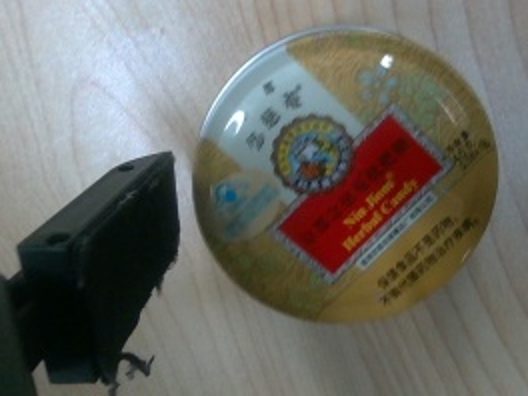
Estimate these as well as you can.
Which one would be too big for the other's tight-fitting case, the round candy tin located at (347, 177) or the red label located at (339, 219)?
The round candy tin.
Would the round candy tin located at (347, 177) overhang the gripper more than the red label located at (339, 219) does?
Yes.
